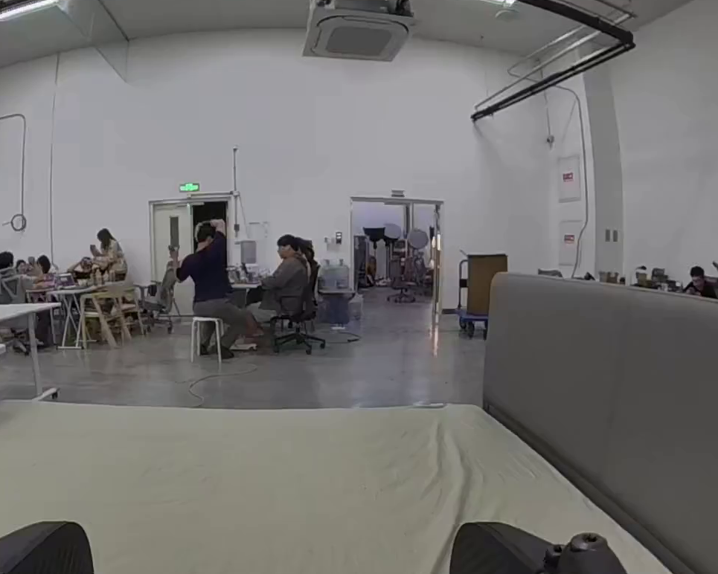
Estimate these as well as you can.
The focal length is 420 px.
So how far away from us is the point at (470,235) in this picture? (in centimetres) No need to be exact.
Roughly 769 cm from the viewpoint.
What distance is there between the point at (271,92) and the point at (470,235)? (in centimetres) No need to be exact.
Close to 430 cm.
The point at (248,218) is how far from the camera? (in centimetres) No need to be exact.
The camera is 680 cm from the point at (248,218).
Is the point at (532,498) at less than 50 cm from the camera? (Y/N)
N
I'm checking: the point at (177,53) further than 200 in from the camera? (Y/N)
Y
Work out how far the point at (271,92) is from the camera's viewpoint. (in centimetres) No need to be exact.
Roughly 674 cm.
